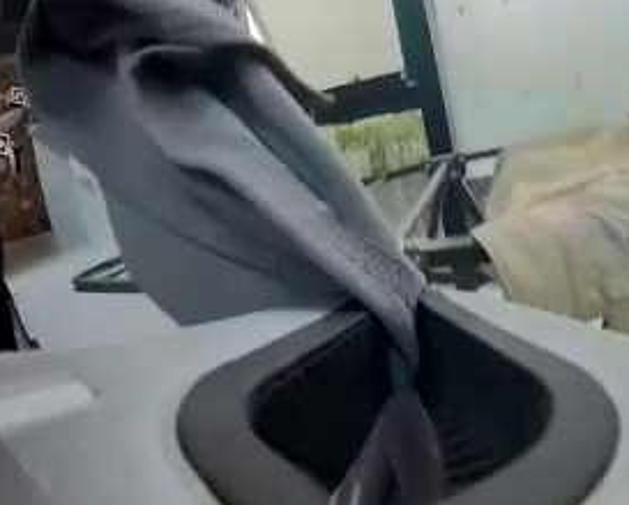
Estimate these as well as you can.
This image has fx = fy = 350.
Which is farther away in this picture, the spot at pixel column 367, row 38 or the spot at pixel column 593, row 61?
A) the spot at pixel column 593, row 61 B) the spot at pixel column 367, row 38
B

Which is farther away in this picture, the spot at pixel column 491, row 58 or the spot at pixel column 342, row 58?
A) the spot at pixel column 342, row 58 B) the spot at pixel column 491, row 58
A

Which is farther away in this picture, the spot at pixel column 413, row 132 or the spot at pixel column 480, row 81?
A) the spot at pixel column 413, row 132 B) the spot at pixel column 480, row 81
A

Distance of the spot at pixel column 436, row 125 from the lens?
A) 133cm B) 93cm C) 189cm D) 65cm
B

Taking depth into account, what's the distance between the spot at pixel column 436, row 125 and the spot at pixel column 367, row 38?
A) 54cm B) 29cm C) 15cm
A

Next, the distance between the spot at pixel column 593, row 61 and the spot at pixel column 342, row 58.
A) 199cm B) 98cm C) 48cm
B

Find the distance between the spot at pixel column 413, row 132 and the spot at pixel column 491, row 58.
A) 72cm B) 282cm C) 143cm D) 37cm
D

